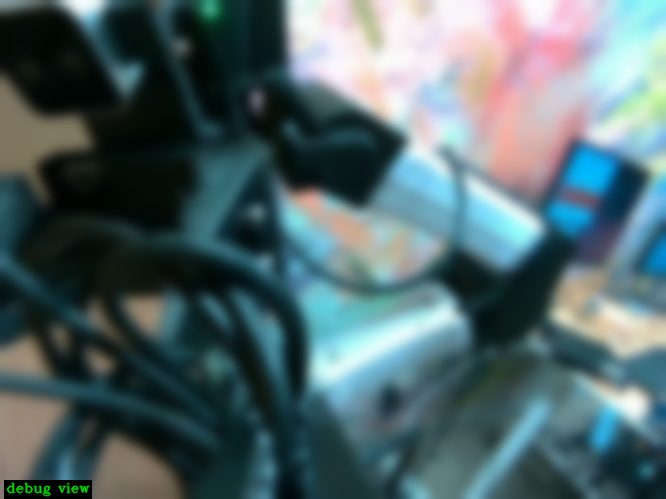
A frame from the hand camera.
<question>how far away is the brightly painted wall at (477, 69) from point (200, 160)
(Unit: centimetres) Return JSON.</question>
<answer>{"estimate_cm": 110.6}</answer>
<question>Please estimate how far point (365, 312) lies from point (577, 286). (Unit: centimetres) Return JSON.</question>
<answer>{"estimate_cm": 95.8}</answer>
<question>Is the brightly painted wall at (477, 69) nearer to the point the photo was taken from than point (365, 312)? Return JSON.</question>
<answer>{"estimate": true}</answer>
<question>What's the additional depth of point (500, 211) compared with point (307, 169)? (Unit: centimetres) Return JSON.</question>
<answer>{"estimate_cm": 10.7}</answer>
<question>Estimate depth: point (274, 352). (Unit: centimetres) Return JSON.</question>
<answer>{"estimate_cm": 8.9}</answer>
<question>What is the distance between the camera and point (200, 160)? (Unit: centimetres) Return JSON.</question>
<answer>{"estimate_cm": 16.9}</answer>
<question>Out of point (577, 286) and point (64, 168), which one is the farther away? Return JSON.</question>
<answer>{"estimate": "point (577, 286)"}</answer>
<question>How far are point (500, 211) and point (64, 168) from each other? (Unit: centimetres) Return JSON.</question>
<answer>{"estimate_cm": 31.5}</answer>
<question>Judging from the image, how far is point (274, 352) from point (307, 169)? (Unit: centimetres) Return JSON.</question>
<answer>{"estimate_cm": 19.3}</answer>
